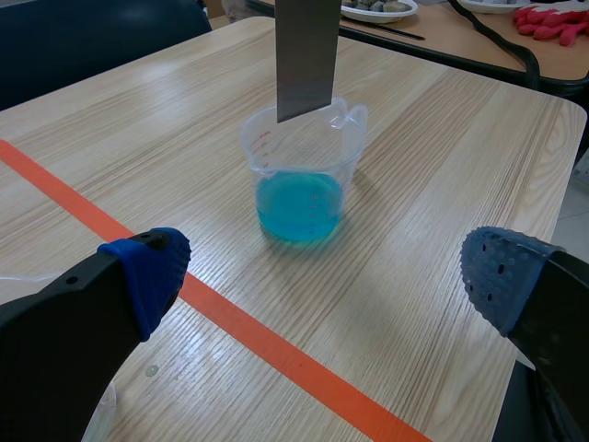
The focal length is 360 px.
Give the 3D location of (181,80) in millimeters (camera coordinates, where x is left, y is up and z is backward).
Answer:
(163, 209, -509)

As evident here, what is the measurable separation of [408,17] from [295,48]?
63.5 centimetres

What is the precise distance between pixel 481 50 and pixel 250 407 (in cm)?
66.2

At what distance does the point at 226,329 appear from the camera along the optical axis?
0.253m

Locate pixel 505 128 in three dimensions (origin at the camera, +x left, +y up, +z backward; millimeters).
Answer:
(-257, 123, -441)

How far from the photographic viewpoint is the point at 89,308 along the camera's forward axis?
7.6cm

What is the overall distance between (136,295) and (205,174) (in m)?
0.292

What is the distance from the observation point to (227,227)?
0.318m

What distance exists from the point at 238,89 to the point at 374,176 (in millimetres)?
242

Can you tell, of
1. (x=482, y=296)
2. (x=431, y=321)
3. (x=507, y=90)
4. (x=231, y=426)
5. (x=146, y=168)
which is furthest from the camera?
(x=507, y=90)

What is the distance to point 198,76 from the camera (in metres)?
0.517

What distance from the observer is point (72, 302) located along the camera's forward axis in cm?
7.1

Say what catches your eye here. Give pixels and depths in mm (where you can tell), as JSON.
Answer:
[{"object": "beaker", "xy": [301, 176]}, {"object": "strip", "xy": [304, 55], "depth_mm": 212}]

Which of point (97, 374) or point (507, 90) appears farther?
point (507, 90)

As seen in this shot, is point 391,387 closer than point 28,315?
No

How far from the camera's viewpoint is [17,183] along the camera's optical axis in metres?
0.351

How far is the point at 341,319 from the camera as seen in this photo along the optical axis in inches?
10.23

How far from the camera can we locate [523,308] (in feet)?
0.288
